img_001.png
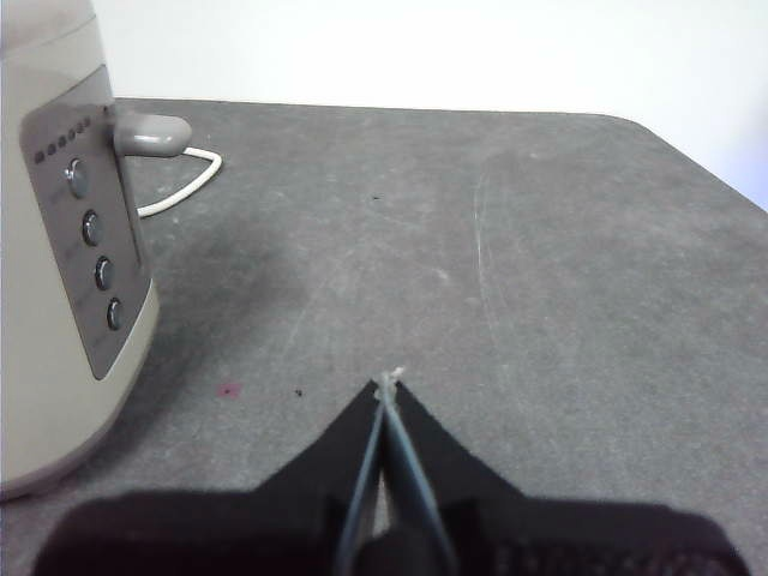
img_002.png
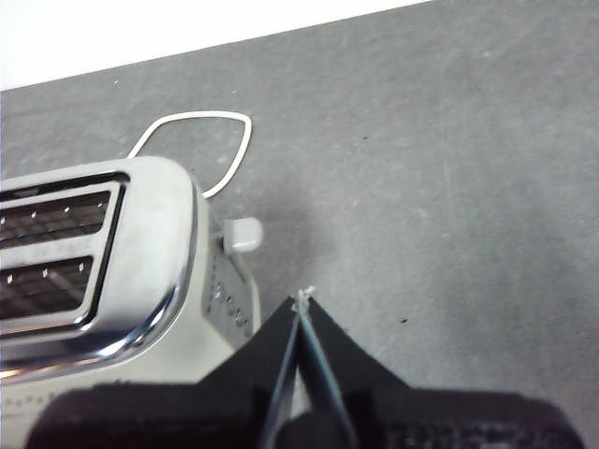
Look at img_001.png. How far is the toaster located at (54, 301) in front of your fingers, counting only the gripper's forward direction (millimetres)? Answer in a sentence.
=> The forward distance from the fingertips along the gripper's axis to the toaster located at (54, 301) is 61 millimeters.
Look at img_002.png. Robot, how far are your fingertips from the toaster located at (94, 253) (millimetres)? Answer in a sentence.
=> The straight-line distance between the gripper tips and the toaster located at (94, 253) is 175 millimeters.
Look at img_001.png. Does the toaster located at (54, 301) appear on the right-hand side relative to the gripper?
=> No
